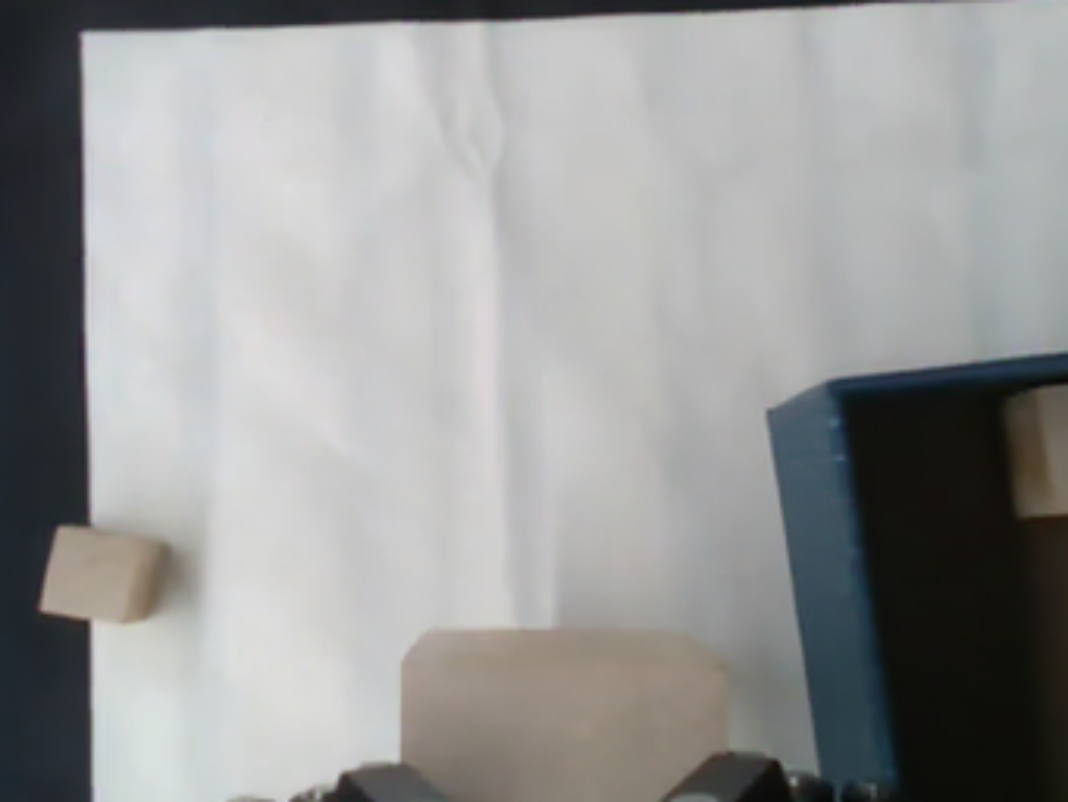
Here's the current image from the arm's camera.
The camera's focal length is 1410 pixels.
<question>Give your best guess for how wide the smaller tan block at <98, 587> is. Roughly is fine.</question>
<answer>Best guess: 24 mm.</answer>
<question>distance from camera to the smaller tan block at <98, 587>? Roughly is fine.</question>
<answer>Somewhere near 327 mm.</answer>
